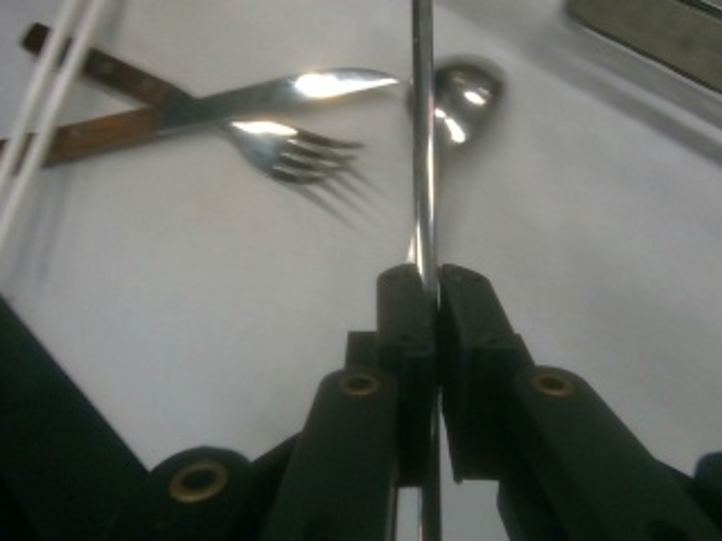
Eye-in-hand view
The range from the camera to the spot at pixel [217, 379] is 191 millimetres.
Measured from the camera, the spot at pixel [163, 185] is 220 millimetres away.
Relative to the camera, the spot at pixel [646, 375] sits at a depth of 153 millimetres.
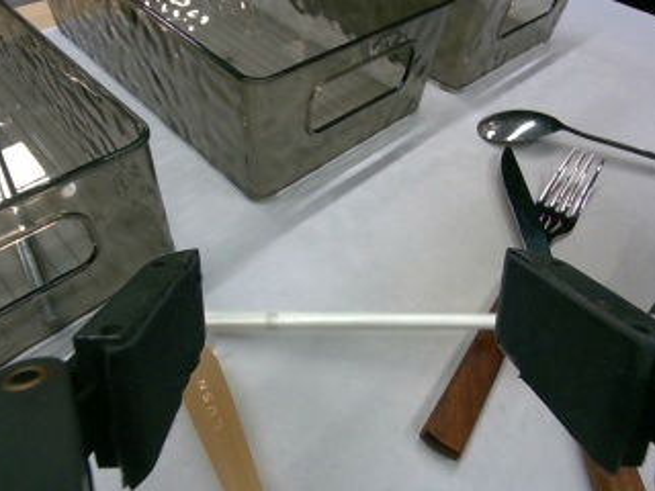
The range from the camera to the spoon at [525, 127] is 303 millimetres.
Measured from the camera, the spot at pixel [461, 226] is 252 millimetres away.
Relative to the camera, the spot at pixel [336, 207] sits at a depth of 252 millimetres.
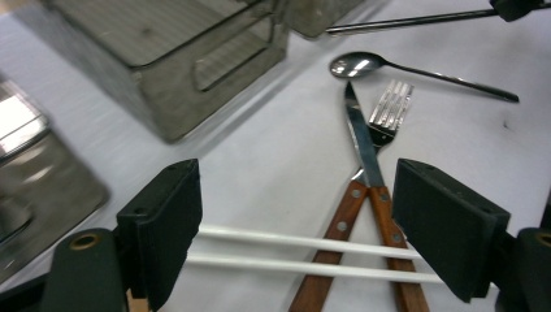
The range from the camera to the spot at pixel [285, 29] is 245 millimetres.
Measured from the camera, the spoon at [354, 66] is 272 millimetres away.
Relative to the camera, the wooden-handled knife at [364, 138] sits at a depth of 223 millimetres.
